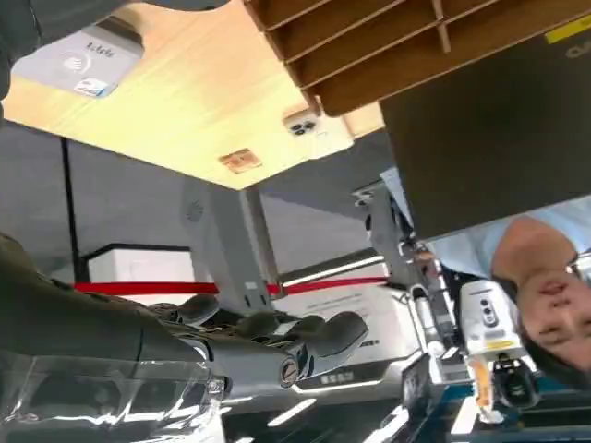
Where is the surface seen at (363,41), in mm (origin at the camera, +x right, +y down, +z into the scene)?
(46, -124, 279)

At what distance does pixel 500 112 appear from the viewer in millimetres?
327

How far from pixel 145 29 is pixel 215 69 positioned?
89 millimetres

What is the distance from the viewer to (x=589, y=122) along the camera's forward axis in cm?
30.4

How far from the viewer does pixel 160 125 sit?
0.505 m

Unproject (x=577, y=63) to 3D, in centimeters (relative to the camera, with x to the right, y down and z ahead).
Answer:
(21.4, -12.1, 32.0)

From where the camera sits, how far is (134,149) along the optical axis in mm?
544

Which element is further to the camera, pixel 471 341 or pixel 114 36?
pixel 471 341

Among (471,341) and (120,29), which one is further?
(471,341)

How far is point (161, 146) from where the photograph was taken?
55.5 centimetres

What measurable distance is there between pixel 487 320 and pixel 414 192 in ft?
5.000

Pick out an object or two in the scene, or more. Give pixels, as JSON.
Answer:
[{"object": "card", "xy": [241, 159]}]

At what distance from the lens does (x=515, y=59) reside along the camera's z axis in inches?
13.18

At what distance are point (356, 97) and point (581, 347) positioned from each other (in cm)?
77.6

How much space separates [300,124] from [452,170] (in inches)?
11.33

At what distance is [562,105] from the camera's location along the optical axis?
314 mm

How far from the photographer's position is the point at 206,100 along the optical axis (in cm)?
47.5

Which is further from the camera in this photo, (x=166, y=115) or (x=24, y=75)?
(x=166, y=115)
